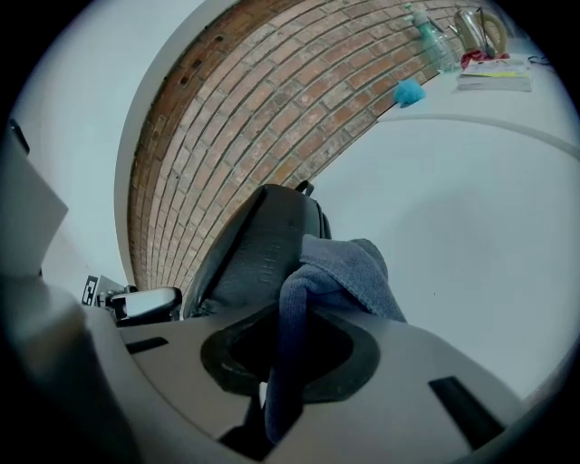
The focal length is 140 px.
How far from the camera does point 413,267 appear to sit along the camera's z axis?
107 mm

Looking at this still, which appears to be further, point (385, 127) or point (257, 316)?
point (385, 127)

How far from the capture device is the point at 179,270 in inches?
32.37

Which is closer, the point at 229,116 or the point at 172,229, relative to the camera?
the point at 229,116

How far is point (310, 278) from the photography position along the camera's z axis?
0.317 feet

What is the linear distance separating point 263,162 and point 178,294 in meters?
0.46

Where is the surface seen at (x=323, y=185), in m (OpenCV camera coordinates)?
(0.100, -0.139, 0.391)

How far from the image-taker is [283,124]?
38.7cm

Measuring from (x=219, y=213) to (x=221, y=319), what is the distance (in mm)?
592

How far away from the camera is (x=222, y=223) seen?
602 millimetres

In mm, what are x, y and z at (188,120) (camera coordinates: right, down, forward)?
(-380, -410, 350)

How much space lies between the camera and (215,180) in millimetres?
489

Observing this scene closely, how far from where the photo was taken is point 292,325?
8.7cm

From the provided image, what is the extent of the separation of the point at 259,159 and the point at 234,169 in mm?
106

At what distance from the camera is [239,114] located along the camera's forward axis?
1.185 feet

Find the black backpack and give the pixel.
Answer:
(264, 255)

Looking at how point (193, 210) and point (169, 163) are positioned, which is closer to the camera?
point (169, 163)

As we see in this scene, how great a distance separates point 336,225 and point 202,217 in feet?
2.01
